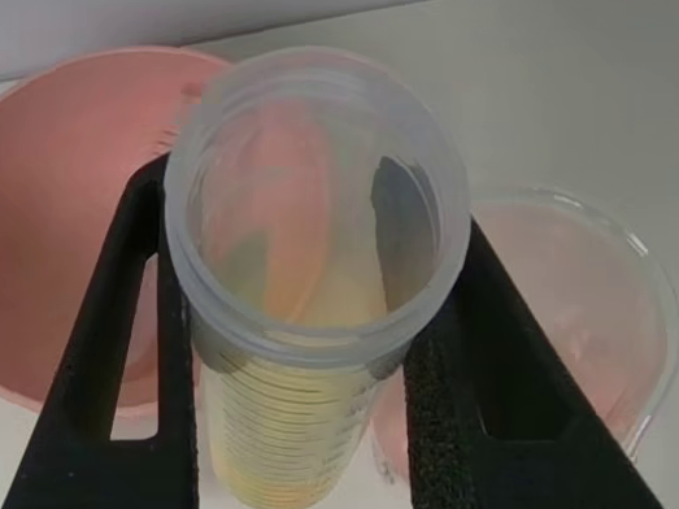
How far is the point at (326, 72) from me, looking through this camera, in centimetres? Approximately 10.2 cm
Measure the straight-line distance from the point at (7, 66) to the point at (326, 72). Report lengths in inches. Approximately 13.7 in
